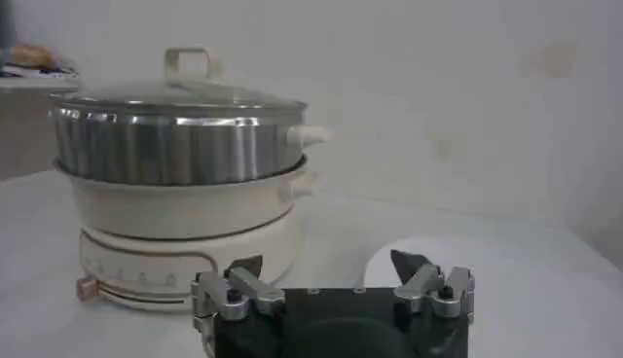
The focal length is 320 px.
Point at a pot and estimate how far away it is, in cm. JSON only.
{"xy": [187, 129], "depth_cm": 28.1}
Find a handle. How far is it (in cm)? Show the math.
Location: (304, 134)
Edge pixels: (286, 136), (332, 136)
Span in pixels = 332 − 286 = 46 px
Physical span ≈ 5.1 cm
Depth = focal length × physical span ÷ span in pixels = 320 × 5.1 ÷ 46 = 35.5 cm
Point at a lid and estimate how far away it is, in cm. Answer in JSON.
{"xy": [143, 97], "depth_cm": 29.8}
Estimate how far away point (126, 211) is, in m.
0.298
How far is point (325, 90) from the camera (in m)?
0.710
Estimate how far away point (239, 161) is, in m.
0.309
